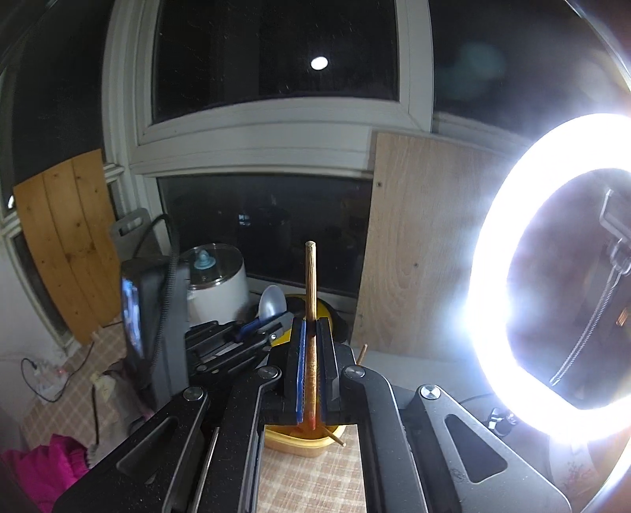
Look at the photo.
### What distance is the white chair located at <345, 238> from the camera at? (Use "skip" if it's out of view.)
skip

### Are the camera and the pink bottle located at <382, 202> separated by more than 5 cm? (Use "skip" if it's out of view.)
skip

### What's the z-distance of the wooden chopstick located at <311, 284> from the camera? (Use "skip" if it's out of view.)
I'd say 12 cm.

